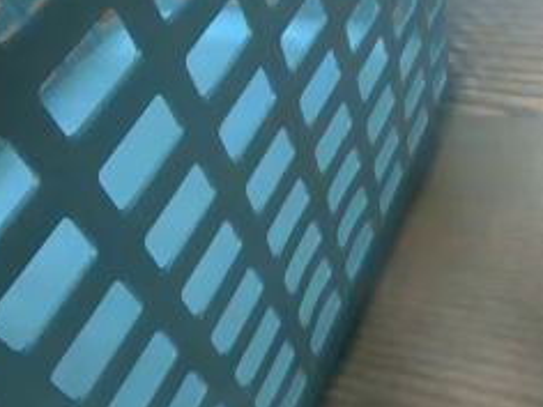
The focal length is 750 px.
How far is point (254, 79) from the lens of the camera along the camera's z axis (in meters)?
0.211

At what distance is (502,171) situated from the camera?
381 millimetres

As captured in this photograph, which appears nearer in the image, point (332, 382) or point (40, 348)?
point (40, 348)

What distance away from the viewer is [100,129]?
0.166 metres

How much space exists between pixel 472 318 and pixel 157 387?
177mm

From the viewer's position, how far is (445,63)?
36.9cm

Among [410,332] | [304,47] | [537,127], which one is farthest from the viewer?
[537,127]

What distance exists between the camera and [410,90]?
325 mm

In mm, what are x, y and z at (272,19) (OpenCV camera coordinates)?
(2, -50, 213)

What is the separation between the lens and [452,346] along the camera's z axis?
1.066 feet

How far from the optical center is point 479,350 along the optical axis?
318mm

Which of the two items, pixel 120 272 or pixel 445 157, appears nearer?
pixel 120 272

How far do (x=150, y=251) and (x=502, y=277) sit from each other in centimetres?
20.5

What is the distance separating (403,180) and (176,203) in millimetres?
178

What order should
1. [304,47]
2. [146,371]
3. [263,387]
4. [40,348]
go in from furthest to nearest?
[263,387] > [304,47] > [146,371] > [40,348]

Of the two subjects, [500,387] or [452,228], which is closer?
[500,387]

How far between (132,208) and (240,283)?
5.8cm

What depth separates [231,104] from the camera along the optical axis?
0.204 m

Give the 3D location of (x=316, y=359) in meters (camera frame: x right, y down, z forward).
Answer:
(0.018, 0.063, 0.300)

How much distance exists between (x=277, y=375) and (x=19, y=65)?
0.152 metres

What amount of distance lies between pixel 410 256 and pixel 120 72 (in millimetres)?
225

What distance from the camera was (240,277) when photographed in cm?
22.6

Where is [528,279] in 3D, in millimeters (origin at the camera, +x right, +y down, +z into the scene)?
(119, 35, 333)
